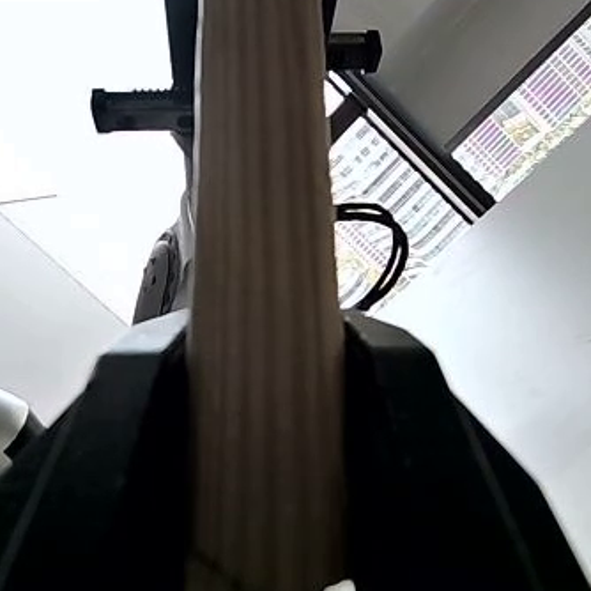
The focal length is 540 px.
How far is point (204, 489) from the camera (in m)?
0.07
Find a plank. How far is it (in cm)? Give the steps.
Location: (266, 184)
Endpoints: (193, 256), (333, 256)
Apparent span = 333 − 193 = 140 px
Actual span ≈ 2.2 cm
Distance = focal length × actual span ÷ apparent span = 540 × 2.2 ÷ 140 = 8.5 cm
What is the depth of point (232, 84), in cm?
9.0
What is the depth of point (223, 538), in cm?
7.4
